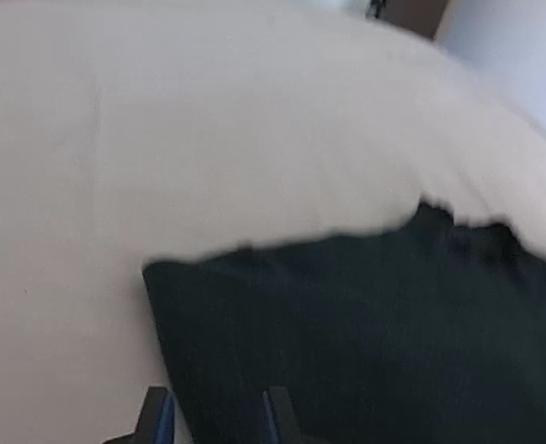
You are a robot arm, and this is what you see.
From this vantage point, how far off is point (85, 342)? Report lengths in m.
0.160 metres
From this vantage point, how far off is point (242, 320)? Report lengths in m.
0.180 metres
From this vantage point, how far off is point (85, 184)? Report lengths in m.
0.239 metres
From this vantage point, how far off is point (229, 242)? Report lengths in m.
0.235 metres
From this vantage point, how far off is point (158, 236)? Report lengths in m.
0.222 metres
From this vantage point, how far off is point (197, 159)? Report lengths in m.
0.295 metres
